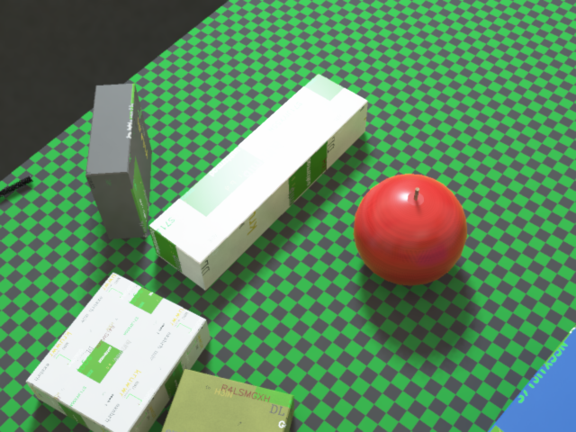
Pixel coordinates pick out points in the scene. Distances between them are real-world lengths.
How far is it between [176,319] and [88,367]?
0.06 meters

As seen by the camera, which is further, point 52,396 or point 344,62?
point 344,62

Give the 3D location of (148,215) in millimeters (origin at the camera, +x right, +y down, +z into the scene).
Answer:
(-104, 0, 568)

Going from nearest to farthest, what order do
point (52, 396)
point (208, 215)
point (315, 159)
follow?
point (52, 396), point (208, 215), point (315, 159)

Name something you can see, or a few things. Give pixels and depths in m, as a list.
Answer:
- box (121, 358): 0.474 m

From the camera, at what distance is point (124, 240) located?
559 mm

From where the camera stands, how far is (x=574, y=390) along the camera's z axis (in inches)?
15.90

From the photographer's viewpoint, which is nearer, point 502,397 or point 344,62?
point 502,397

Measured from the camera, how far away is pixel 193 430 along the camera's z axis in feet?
1.47

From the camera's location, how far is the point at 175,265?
540 mm

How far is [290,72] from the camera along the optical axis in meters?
0.66

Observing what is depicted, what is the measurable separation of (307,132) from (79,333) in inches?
8.53

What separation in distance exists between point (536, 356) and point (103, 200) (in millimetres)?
307

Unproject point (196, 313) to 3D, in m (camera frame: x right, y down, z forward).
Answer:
(-0.062, 0.067, 0.523)

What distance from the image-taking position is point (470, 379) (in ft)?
1.61

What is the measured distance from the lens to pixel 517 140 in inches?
23.91

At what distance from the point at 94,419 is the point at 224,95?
29.8cm

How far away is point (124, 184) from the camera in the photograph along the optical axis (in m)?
0.51
